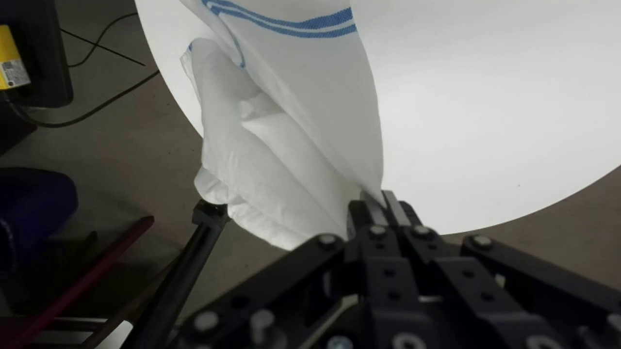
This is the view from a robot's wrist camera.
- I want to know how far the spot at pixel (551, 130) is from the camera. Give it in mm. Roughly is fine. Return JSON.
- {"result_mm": 602}
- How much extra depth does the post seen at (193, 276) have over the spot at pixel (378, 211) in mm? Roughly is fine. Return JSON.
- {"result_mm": 200}
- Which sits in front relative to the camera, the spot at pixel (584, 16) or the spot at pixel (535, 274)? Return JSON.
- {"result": "spot at pixel (535, 274)"}
